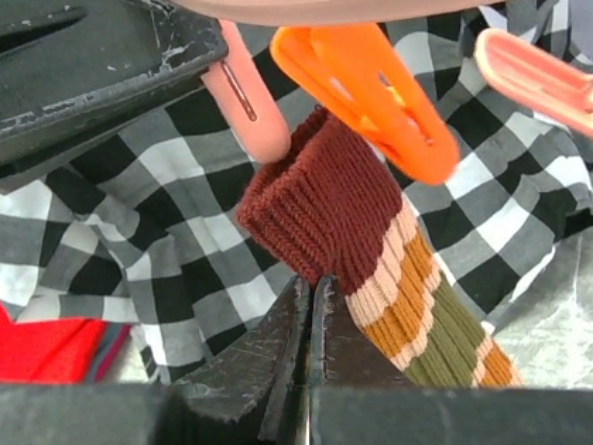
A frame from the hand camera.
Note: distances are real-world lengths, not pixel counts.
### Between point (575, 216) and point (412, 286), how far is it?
Approx. 0.305 metres.

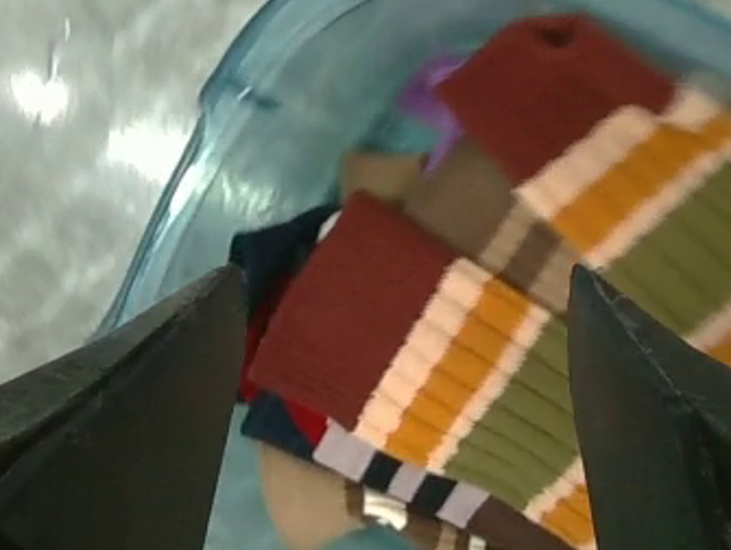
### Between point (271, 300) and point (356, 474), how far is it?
Approx. 0.068 metres.

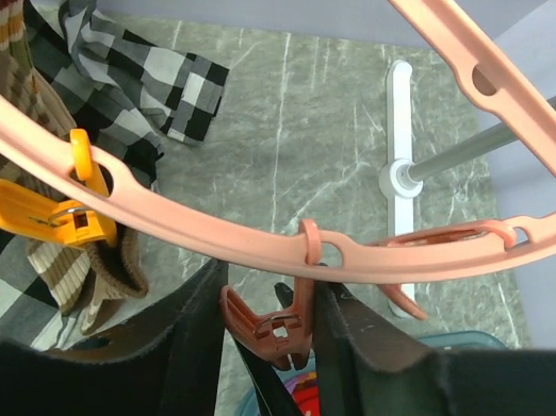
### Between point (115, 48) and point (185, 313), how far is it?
Approx. 0.453 metres.

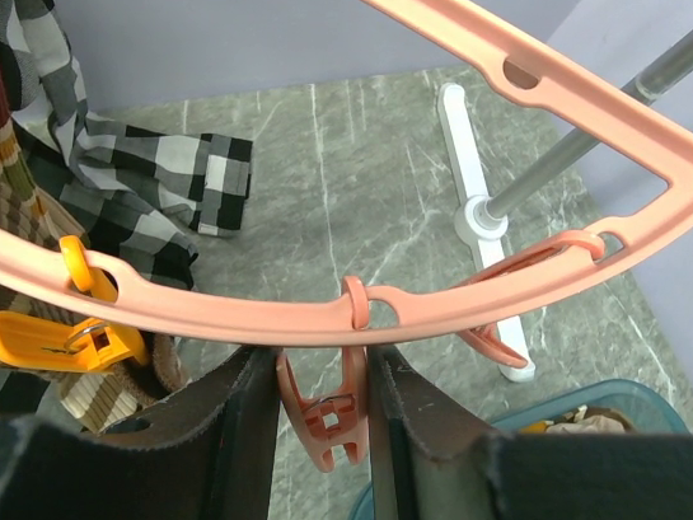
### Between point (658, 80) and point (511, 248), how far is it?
Approx. 0.274 metres.

